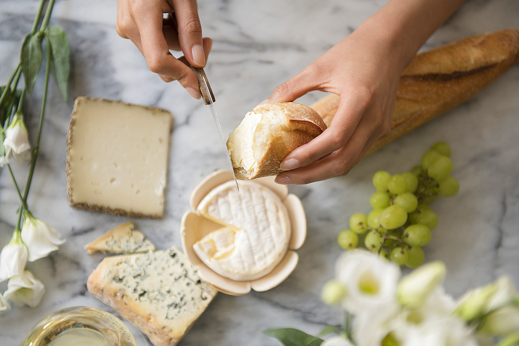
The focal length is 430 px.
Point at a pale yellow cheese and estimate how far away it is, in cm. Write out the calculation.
Pixel: (118, 156)
Endpoints: (107, 100), (131, 215)
Apparent size = sqrt((131 - 107)**2 + (215 - 100)**2) = 117 px
Real size ~ 12.5 cm
Distance from the camera = focal length * real size / apparent size = 430 * 12.5 / 117 = 45.9 cm
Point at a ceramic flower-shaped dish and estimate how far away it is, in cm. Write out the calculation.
Pixel: (207, 226)
Endpoints: (182, 224), (298, 248)
Apparent size = sqrt((298 - 182)**2 + (248 - 224)**2) = 118 px
Real size ~ 12.1 cm
Distance from the camera = focal length * real size / apparent size = 430 * 12.1 / 118 = 44.1 cm
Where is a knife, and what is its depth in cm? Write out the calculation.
Pixel: (210, 102)
Endpoints: (197, 68), (239, 190)
Apparent size = sqrt((239 - 197)**2 + (190 - 68)**2) = 129 px
Real size ~ 10.9 cm
Distance from the camera = focal length * real size / apparent size = 430 * 10.9 / 129 = 36.3 cm
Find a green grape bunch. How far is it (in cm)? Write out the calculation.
Pixel: (404, 209)
Endpoints: (370, 249), (451, 151)
Apparent size = sqrt((451 - 370)**2 + (249 - 151)**2) = 127 px
Real size ~ 12.9 cm
Distance from the camera = focal length * real size / apparent size = 430 * 12.9 / 127 = 43.7 cm
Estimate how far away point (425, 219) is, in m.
0.424
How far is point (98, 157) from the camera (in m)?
0.450
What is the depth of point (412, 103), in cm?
43.0
